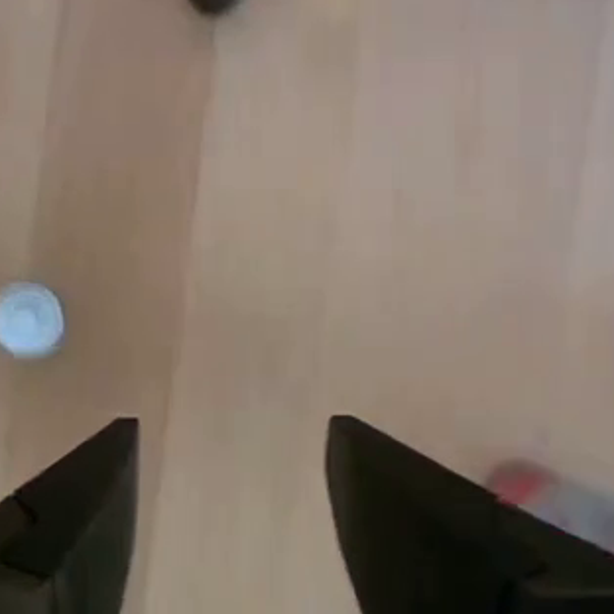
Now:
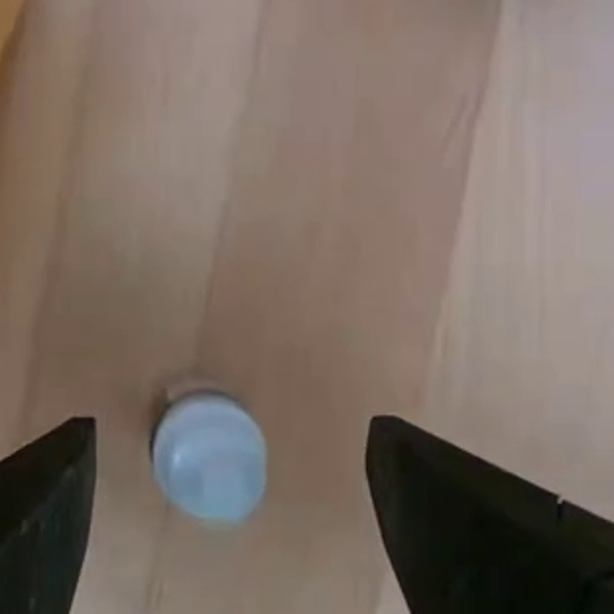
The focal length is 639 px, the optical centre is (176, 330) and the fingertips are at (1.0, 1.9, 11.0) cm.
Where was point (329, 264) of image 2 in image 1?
[113, 213]
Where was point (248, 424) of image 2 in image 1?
[56, 302]
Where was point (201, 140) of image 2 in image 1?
[21, 132]
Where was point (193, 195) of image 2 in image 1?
[18, 170]
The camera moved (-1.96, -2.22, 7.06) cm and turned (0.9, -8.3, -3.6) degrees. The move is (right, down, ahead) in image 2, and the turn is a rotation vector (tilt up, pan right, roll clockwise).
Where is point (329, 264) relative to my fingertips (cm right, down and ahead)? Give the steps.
In image 1: (113, 213)
Lens distortion: small
Without the rotation = (113, 213) rotated by (-0.9, 8.3, 3.6) degrees = (213, 223)
Shift in x = 213 - 329 = -116 px
Pixels from centre = 213 - 176 = 37 px
Depth = (focal length * move right - pixels from centre * move ahead) / shift = (639 * (-1.96) - 37 * 7.06) / (-116) = (-1252.44 - 261.22) / (-116) = -1513.66 / (-116) = 13.0 cm
Right of the camera = (x - centre x) * depth / focal length = (329 - 176) * 13.0 / 639 = 3.1 cm
Down from the camera = (y - centre y) * depth / focal length = (264 - 330) * 13.0 / 639 = -1.3 cm
Offset = (right, down, depth) - fingertips = (3.1, -1.3, 13.0) - (1.0, 1.9, 11.0) = (2.1, -3.2, 2.0) cm
Would closing now pinch that exact spot? no
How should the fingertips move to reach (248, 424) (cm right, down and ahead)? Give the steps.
In image 1: (56, 302)
Lens distortion: small
Without the rotation = (56, 302) rotated by (-0.9, 8.3, 3.6) degrees = (152, 308)
Shift in y = 308 - 424 = -116 px
Pixels from centre = 308 - 330 = -22 px
Depth = (focal length * move down - pixels from centre * move ahead) / shift = (639 * (-2.22) - (-22) * 7.06) / (-116) = (-1418.58 - (-155.32)) / (-116) = -1263.26 / (-116) = 10.9 cm
Right of the camera = (x - centre x) * depth / focal length = (248 - 176) * 10.9 / 639 = 1.2 cm
Down from the camera = (y - centre y) * depth / focal length = (424 - 330) * 10.9 / 639 = 1.6 cm
Offset = (right, down, depth) - fingertips = (1.2, 1.6, 10.9) - (1.0, 1.9, 11.0) = (0.2, -0.3, -0.1) cm
Would closing now pinch that exact spot? yes
